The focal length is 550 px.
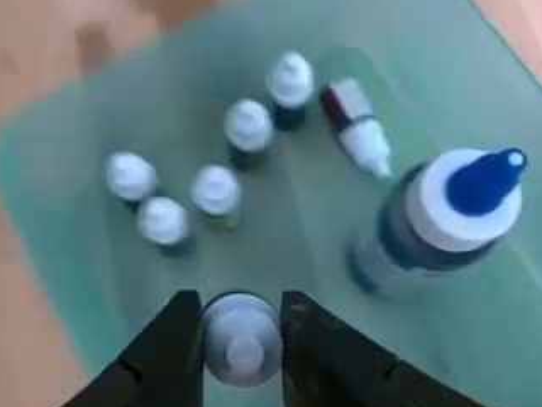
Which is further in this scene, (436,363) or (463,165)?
(436,363)

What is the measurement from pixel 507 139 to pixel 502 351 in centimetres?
9.5

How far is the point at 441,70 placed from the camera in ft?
0.917

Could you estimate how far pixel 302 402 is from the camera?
8.6 cm

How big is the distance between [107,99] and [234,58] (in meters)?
0.066

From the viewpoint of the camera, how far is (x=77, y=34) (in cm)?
27.9

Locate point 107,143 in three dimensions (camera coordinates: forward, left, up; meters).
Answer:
(0.262, 0.080, 0.029)

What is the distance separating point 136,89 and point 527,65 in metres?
0.188

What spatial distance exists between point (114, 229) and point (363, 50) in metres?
0.149

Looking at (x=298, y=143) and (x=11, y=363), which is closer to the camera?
(x=11, y=363)

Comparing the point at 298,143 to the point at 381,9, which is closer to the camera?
the point at 298,143

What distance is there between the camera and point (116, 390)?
64 millimetres

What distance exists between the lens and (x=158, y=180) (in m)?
0.257

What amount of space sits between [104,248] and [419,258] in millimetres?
141

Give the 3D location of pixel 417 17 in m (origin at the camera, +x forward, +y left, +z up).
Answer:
(0.288, -0.071, 0.091)

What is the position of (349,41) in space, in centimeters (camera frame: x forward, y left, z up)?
(28.2, -3.7, 7.9)

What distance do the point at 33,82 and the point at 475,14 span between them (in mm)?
223

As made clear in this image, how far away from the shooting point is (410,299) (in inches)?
9.71

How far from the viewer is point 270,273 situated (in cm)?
24.7

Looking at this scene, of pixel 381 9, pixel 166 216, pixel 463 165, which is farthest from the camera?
pixel 381 9

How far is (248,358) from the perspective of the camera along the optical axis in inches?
3.75

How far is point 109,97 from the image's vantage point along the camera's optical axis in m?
0.269

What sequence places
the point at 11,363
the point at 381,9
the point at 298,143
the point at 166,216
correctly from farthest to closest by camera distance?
the point at 381,9 > the point at 298,143 > the point at 11,363 > the point at 166,216
